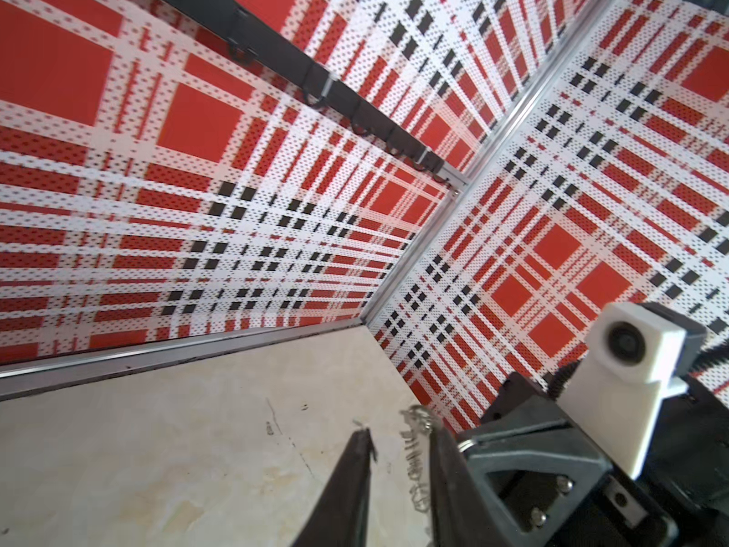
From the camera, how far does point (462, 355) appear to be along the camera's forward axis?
76.2cm

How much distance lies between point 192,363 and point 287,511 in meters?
0.259

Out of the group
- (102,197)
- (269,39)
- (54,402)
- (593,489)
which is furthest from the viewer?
(54,402)

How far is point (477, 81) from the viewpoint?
542mm

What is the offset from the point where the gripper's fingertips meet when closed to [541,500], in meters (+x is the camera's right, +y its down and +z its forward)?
(0.081, 0.059, 0.055)

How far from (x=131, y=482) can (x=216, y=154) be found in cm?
37.3

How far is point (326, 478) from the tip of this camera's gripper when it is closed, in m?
0.493

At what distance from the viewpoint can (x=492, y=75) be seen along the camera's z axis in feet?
1.806

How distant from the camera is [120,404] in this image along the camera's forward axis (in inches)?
17.55

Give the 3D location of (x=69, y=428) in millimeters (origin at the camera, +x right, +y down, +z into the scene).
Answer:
(-338, 167, 403)

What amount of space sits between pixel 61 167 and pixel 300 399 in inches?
17.41

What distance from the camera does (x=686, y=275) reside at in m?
0.491

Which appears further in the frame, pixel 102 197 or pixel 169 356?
pixel 169 356

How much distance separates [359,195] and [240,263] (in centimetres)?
23.9

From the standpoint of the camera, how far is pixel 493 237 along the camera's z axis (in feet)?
2.342

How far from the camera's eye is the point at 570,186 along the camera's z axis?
60.9 cm

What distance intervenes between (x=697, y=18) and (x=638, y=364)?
2.438 ft

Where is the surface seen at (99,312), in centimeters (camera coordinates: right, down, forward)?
(-36.5, 5.0, 47.8)

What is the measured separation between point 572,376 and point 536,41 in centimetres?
64.1

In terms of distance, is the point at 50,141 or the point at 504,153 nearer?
the point at 50,141

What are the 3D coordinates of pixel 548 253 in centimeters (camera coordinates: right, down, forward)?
(41.0, -4.2, 63.7)

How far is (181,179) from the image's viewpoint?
0.402 metres

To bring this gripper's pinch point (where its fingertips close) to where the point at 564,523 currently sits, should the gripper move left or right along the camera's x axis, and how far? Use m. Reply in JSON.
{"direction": "right", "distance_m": 0.097}

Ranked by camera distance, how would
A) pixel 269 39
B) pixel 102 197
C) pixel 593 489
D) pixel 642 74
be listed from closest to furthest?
pixel 593 489 → pixel 269 39 → pixel 102 197 → pixel 642 74

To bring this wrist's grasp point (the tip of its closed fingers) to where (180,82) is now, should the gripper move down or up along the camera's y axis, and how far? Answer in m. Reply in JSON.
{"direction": "up", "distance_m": 0.227}

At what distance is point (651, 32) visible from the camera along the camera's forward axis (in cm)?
52.1

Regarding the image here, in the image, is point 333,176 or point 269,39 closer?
point 269,39
